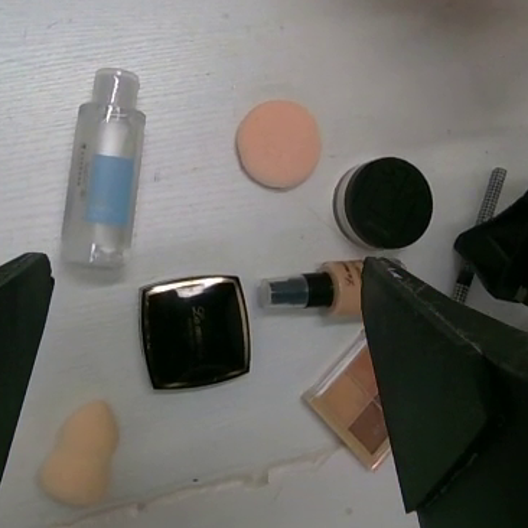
### If x-coordinates increased from the right edge toward the left edge, would the black square compact at (194, 331) have a lower x-coordinate than the beige egg sponge?
Yes.

### Sweeping the gripper from the image's right edge toward its left edge, which object does it meet first, the peach round puff or the beige egg sponge?
The peach round puff.

### If a cloth is pulled across the picture starting from the right edge, which gets covered first: the peach round puff or the black square compact at (194, 331)?
The peach round puff.

### Trimming the picture strip by strip from its bottom, does the foundation bottle at (319, 290) survive longer than the beige egg sponge?
Yes.

### From the camera's view, which side of the gripper is the brown palette compact at (352, 396) on, left or right?
Right.

### Which side of the brown palette compact at (352, 396) is its near side to the gripper, left or right, as the camera sees it?
Left.

